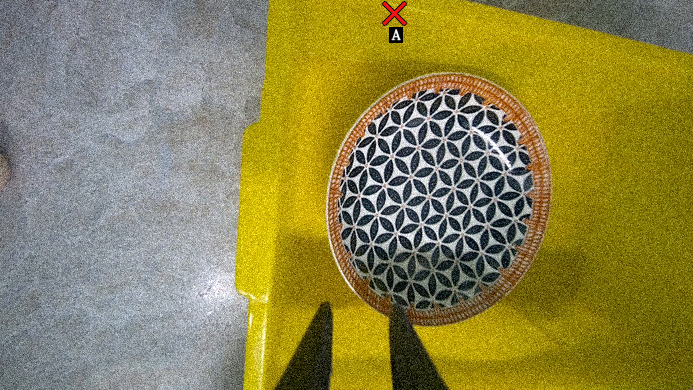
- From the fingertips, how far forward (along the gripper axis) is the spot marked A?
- 9.9 cm
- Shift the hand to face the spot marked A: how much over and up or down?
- 2.1 cm right, 9.6 cm up
